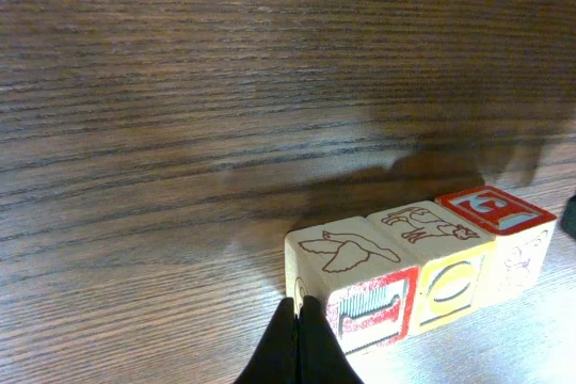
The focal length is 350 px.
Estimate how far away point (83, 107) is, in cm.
7.7
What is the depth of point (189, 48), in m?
0.081
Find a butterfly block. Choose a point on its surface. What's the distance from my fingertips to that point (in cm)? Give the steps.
Where the fingertips would meet: at (298, 315), depth: about 9.5 cm
Butterfly block: at (349, 268), depth: about 9.8 cm
Ahead = object depth - fingertip depth = 9.8 - 9.5 = 0.3 cm
Right of the fingertips: about 1.4 cm
Down from the fingertips: about -1.3 cm
Total distance = sqrt(ahead^2 + right^2 + down^2) = sqrt(0.3^2 + 1.4^2 + (-1.3)^2) = 1.9 cm
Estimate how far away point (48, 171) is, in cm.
7.9
